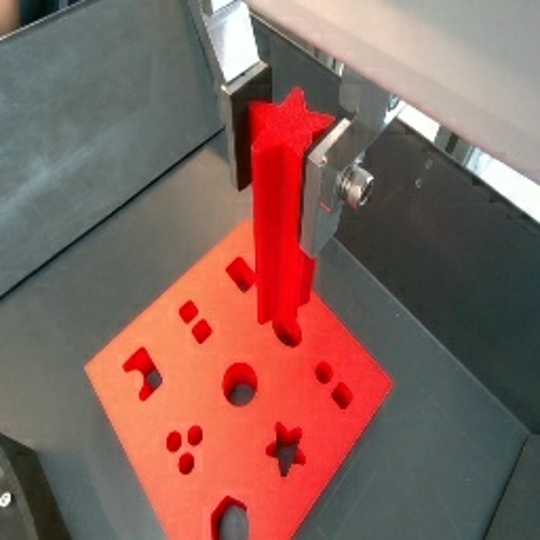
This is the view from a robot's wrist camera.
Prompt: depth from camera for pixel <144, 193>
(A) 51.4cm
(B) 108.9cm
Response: A

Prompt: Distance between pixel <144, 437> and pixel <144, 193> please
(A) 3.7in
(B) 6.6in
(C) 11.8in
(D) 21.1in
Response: C

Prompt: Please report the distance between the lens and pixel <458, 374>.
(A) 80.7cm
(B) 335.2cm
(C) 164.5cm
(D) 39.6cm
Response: D

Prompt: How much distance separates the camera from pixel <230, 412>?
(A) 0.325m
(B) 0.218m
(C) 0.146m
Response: A

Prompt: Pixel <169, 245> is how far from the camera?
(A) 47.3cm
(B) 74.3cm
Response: A

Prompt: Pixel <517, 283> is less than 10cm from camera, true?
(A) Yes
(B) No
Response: B

